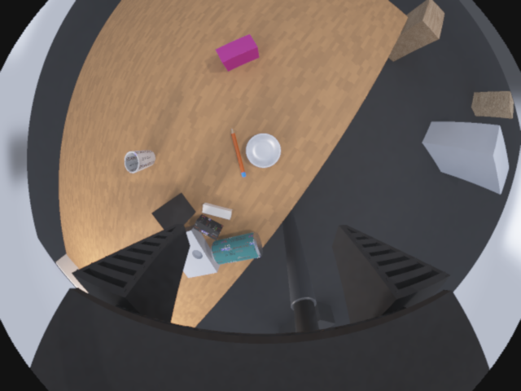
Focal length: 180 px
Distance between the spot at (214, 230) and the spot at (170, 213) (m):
0.12 metres
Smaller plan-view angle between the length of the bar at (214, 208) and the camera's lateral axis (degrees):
13 deg
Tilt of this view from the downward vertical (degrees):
18 deg
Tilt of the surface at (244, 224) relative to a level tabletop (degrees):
0 deg
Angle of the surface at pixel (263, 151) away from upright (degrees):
90 deg
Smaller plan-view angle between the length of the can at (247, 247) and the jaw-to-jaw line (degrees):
17 deg
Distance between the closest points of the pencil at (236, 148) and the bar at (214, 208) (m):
0.09 metres
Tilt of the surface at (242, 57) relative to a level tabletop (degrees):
89 deg
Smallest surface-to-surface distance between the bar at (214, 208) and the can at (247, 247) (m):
0.05 metres
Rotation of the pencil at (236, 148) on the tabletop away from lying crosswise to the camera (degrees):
76 deg
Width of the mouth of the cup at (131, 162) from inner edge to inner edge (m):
0.05 metres
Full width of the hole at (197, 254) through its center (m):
0.03 metres
